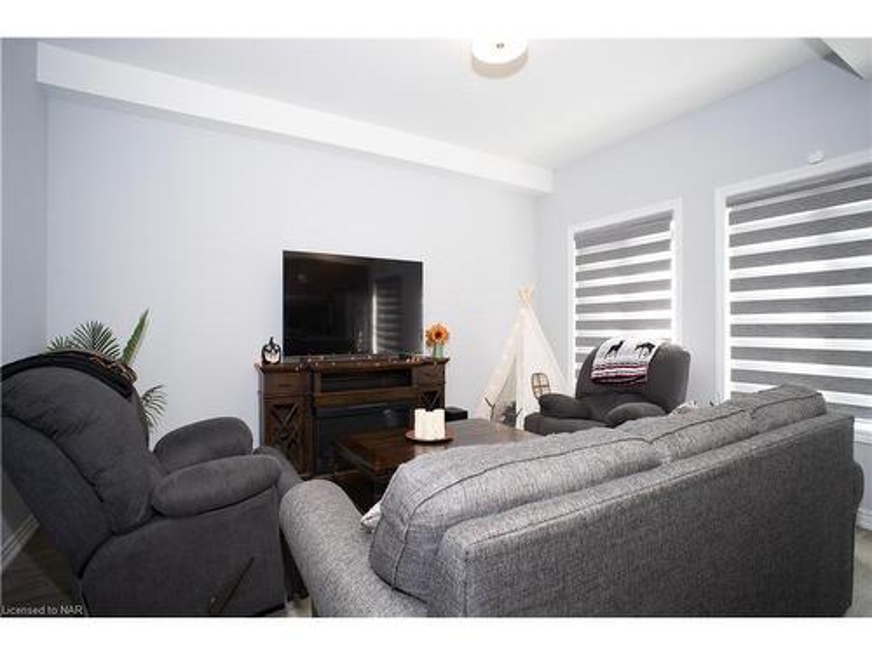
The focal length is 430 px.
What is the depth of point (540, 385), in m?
3.768
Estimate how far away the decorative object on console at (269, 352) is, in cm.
306.4
